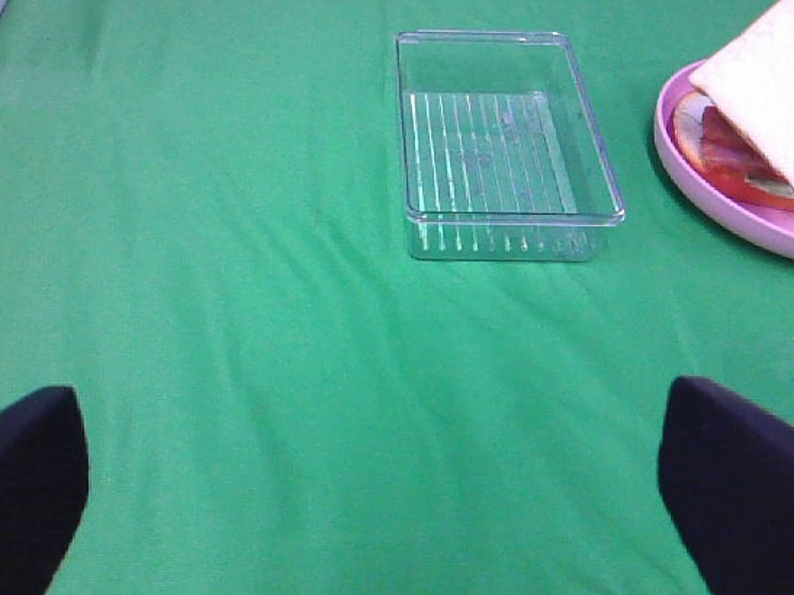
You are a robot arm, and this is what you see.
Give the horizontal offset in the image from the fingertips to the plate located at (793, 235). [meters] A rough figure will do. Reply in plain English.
The left-right offset of the plate located at (793, 235) with respect to the end effector is 0.27 m right.

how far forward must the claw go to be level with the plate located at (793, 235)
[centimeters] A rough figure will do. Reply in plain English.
The forward offset of the plate located at (793, 235) from the gripper's fingertips along the tool axis is 32 cm.

